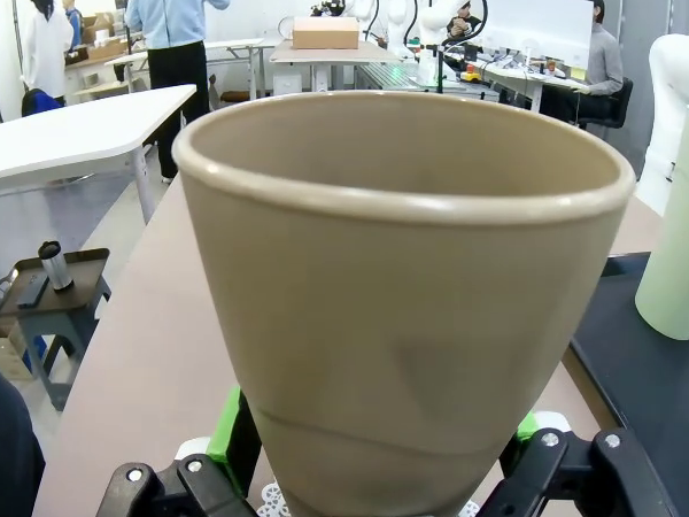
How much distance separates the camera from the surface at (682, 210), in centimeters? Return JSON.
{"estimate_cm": 20.9}
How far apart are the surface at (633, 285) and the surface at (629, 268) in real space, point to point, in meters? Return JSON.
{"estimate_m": 0.022}
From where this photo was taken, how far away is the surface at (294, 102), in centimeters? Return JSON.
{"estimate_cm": 10.2}
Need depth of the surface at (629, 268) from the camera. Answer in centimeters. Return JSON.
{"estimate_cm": 30.4}
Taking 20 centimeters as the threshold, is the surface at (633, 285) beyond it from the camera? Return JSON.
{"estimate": true}
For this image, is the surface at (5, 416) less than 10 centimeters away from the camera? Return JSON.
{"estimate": false}
